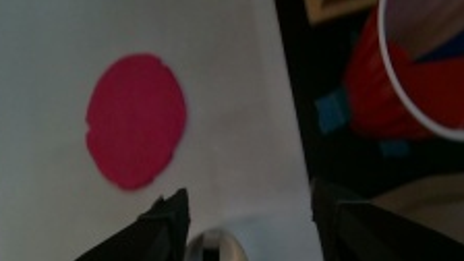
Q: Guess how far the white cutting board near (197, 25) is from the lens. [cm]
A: Somewhere near 27.7 cm.
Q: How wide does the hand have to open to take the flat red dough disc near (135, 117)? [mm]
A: 81 mm or so.
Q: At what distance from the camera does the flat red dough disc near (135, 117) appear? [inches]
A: The camera is 10.6 in from the flat red dough disc near (135, 117).
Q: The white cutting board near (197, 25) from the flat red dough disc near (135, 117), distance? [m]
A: Roughly 0.078 m.
